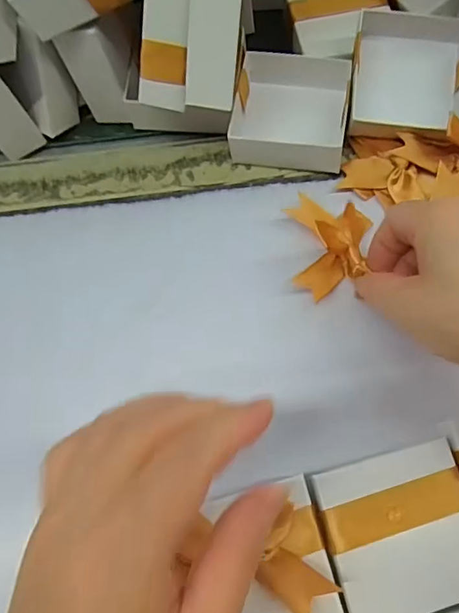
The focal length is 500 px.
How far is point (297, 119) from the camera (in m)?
0.32
